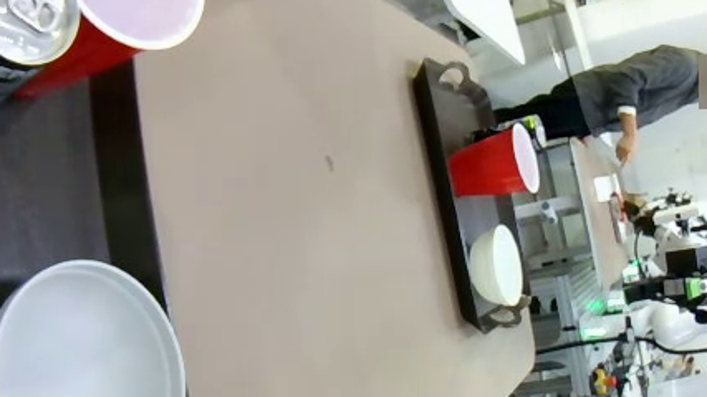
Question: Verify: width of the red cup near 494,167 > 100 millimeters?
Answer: No.

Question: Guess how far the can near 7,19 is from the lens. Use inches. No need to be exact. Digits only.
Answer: 7

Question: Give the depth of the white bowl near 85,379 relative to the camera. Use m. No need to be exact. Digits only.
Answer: 0.29

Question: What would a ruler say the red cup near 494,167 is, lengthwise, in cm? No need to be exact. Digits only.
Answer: 12

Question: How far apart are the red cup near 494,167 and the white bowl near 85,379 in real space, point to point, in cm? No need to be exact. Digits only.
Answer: 63

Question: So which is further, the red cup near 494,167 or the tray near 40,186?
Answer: red cup

